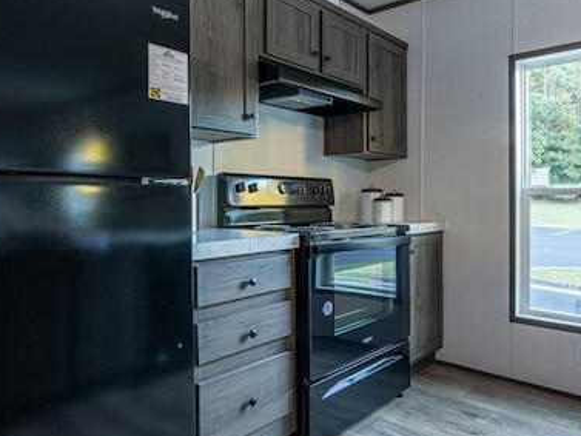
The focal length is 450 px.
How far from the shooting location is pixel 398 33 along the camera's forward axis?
9.85ft

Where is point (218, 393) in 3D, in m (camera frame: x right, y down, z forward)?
(-0.24, 0.61, 1.63)

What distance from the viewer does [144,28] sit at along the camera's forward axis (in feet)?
3.60

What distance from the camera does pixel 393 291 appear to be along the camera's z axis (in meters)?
2.36

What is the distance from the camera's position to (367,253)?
2.18 m

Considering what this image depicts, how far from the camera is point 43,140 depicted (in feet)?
3.14

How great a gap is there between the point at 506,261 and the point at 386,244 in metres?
0.82

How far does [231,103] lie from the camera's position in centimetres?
199

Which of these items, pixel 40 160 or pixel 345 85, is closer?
pixel 40 160

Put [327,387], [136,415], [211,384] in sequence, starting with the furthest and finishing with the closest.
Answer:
[327,387] → [211,384] → [136,415]

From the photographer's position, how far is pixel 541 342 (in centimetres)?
240

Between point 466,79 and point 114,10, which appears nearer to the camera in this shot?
point 114,10

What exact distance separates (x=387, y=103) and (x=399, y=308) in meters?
1.29

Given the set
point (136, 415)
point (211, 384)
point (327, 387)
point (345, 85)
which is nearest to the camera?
point (136, 415)

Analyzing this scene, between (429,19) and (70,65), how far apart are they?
97.8 inches

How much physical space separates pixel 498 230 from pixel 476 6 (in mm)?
1354

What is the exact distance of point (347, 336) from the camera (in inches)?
81.1

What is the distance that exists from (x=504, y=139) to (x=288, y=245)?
151cm

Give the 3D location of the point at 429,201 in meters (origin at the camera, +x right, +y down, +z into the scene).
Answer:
(0.91, -0.11, 2.88)

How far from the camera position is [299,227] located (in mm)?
2290

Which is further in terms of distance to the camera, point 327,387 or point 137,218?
point 327,387

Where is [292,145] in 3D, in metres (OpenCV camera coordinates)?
(0.02, -0.43, 2.72)

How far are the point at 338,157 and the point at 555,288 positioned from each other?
1.53 m
